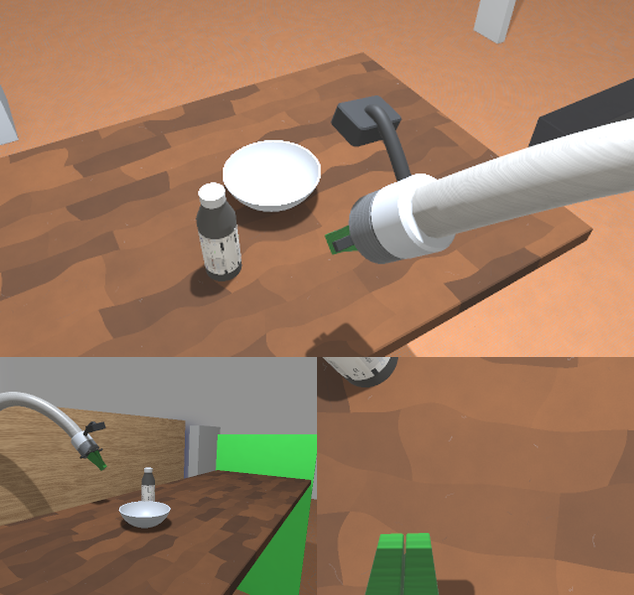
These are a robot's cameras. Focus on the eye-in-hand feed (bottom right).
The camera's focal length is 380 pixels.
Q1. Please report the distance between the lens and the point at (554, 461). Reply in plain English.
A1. The point at (554, 461) appears at a camera distance of 263 mm.

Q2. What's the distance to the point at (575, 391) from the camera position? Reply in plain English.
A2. The camera's distance to the point at (575, 391) comes out to 269 mm.

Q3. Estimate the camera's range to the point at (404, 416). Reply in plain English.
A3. Looking through the camera, the point at (404, 416) is about 277 mm away.

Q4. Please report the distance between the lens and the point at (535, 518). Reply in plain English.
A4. In this image, the depth of the point at (535, 518) is roughly 259 mm.

